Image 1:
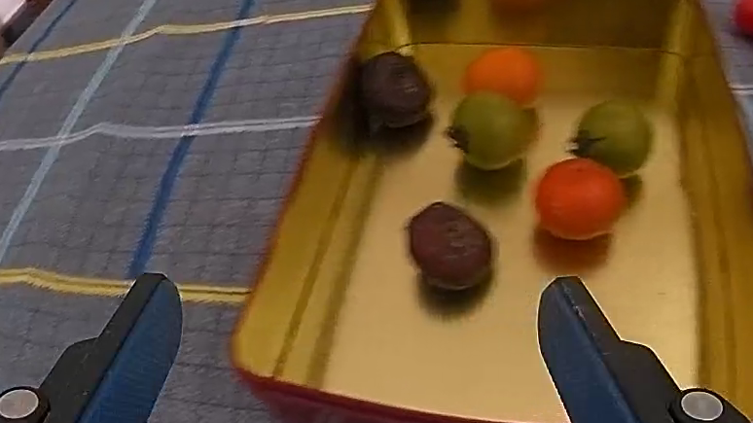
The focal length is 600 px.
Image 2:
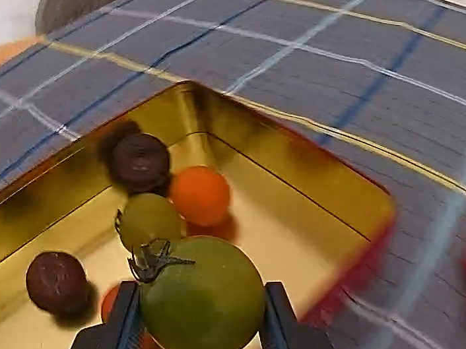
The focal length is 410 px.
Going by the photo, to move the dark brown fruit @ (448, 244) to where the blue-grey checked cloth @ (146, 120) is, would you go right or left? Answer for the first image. left
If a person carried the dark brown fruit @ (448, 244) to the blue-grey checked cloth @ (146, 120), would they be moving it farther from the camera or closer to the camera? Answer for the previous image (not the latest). farther
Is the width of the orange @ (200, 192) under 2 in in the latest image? yes
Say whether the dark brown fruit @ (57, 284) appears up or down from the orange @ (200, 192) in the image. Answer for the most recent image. down
